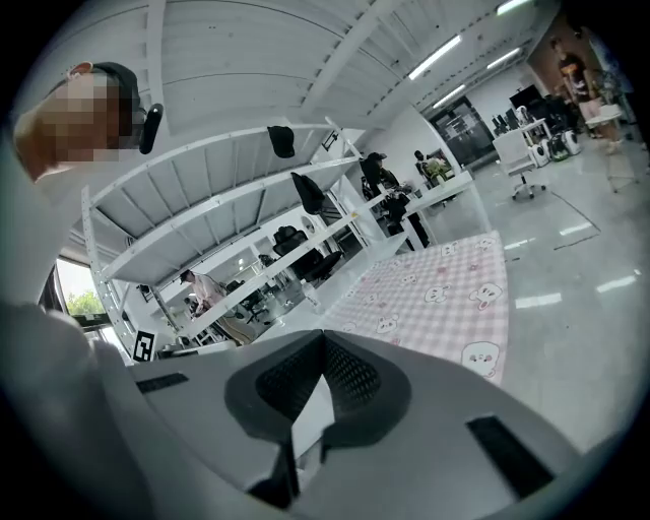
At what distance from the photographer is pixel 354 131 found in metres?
3.004

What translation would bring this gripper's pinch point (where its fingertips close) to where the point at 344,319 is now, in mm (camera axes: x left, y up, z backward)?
(-86, -215, -529)

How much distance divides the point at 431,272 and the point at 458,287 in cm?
16.2

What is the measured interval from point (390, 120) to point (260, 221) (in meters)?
4.410

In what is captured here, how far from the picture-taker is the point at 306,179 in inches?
31.82

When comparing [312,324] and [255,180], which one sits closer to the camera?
[312,324]

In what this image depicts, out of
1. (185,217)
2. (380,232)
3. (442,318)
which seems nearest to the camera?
(442,318)

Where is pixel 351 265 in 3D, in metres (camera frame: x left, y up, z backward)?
(-0.225, -0.070, -1.345)

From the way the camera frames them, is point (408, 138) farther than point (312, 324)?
Yes

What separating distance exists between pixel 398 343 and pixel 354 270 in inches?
31.41

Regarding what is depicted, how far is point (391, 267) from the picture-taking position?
78.9 centimetres

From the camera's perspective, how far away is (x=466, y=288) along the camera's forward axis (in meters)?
0.348

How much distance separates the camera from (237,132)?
2.330 ft

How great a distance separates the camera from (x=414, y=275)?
1.929ft

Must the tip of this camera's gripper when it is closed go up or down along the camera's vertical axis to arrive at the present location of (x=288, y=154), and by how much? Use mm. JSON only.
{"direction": "up", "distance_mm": 707}

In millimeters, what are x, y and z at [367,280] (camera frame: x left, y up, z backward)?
(-227, -130, -837)

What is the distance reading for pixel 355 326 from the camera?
0.549 meters

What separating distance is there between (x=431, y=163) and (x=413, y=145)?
3060mm

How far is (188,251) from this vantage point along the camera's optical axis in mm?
811

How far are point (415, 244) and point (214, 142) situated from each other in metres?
1.801

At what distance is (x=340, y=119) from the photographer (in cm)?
225.4

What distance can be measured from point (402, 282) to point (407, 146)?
4.336 m

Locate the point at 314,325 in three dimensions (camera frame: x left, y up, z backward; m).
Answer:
(0.061, -0.341, -0.733)

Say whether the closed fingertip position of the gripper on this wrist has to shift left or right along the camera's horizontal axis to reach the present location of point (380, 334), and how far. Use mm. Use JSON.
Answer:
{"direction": "right", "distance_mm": 175}

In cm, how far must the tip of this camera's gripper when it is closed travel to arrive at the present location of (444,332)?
37.1

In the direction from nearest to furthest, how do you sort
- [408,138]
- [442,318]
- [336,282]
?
[442,318], [336,282], [408,138]

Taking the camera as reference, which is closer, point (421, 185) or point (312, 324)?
point (312, 324)
